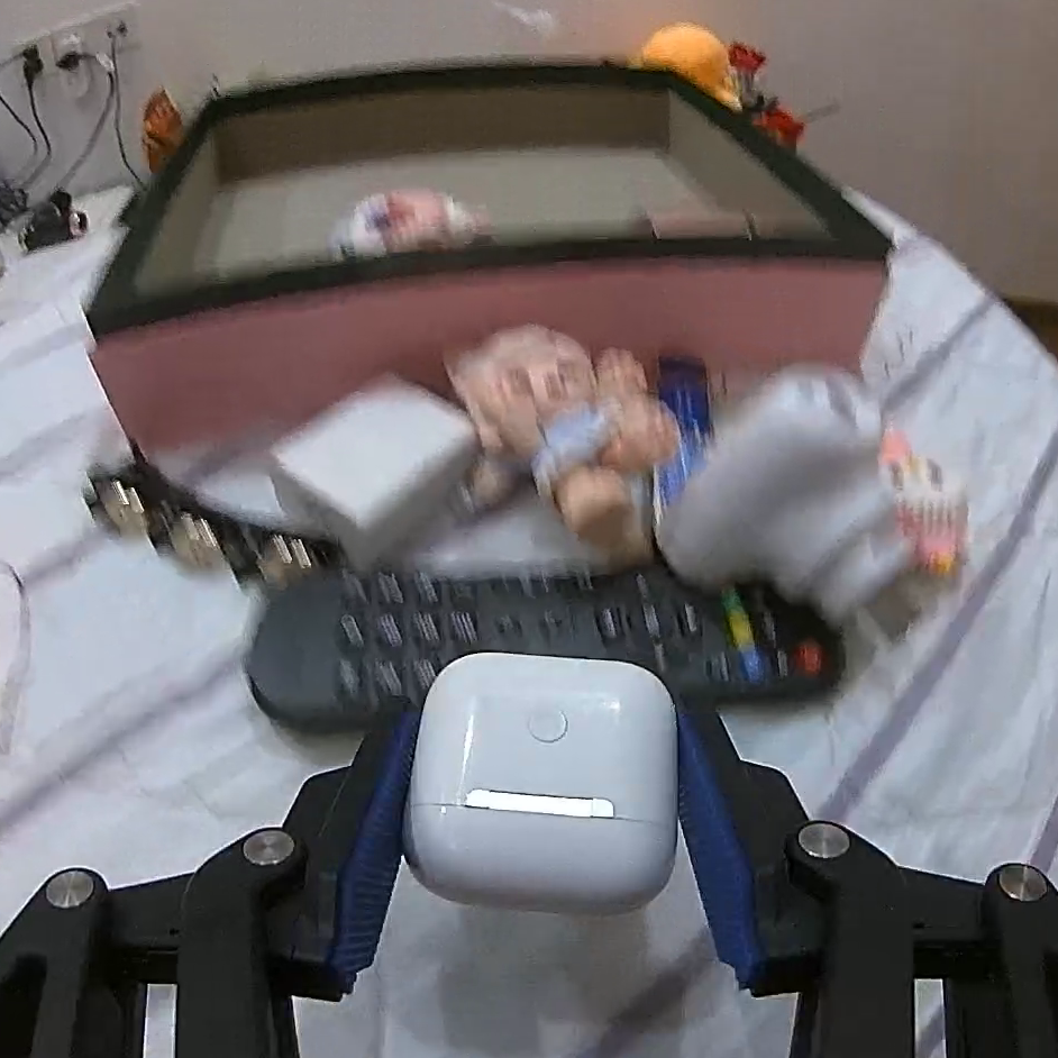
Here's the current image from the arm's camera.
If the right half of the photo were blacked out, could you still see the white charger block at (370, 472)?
yes
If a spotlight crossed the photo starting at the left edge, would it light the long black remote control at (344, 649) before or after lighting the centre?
before
